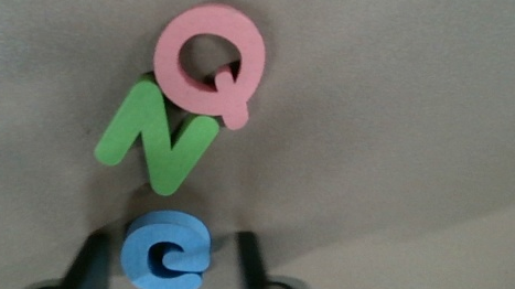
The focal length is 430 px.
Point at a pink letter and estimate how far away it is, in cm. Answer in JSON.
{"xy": [225, 99], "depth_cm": 13.2}
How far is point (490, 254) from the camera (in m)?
0.16
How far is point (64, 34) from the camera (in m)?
0.13
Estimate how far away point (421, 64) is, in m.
0.13
